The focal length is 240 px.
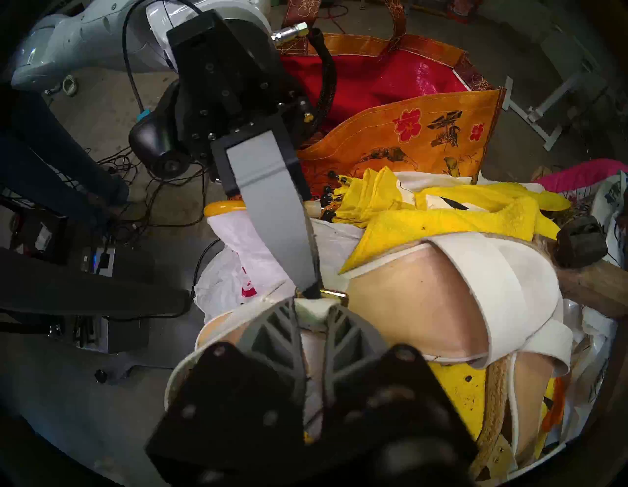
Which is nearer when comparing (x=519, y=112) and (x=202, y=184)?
(x=202, y=184)

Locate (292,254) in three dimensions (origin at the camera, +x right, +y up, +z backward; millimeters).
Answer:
(-9, -8, -111)

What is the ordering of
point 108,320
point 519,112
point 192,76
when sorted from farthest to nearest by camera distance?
point 519,112, point 108,320, point 192,76

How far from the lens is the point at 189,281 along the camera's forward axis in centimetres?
101.2

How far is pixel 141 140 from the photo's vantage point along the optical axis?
0.453 ft

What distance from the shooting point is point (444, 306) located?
0.151 meters

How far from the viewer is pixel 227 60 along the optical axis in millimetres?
90

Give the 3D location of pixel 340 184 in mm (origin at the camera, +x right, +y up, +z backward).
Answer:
(32, 58, -263)

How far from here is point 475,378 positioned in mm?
182

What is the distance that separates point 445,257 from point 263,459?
0.507 feet

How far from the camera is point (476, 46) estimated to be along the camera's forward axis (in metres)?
1.653

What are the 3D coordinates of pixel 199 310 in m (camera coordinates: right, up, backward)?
(-0.461, -0.304, -0.939)

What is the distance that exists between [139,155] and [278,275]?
0.448ft

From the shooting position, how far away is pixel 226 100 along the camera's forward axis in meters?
0.108

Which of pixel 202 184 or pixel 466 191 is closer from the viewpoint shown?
pixel 466 191

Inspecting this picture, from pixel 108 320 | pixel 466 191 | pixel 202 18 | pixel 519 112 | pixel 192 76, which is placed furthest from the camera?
pixel 519 112

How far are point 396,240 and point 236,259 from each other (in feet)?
0.504

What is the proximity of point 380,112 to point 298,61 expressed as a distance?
0.509 ft

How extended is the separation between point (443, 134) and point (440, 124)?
0.014 metres

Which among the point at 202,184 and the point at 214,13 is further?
the point at 202,184

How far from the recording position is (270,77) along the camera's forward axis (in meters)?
0.115

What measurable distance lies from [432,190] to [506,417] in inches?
9.95

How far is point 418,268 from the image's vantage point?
0.518 feet
